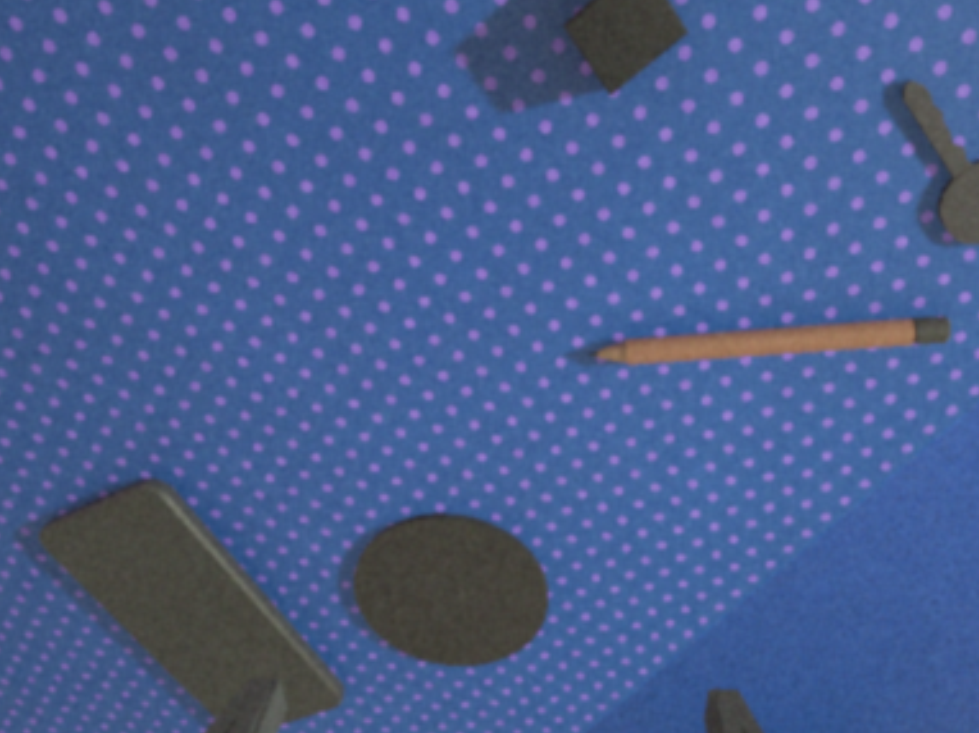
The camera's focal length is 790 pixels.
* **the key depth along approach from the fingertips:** 6.7 inches
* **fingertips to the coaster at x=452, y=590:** 8.9 inches
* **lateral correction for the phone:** left by 6.2 inches
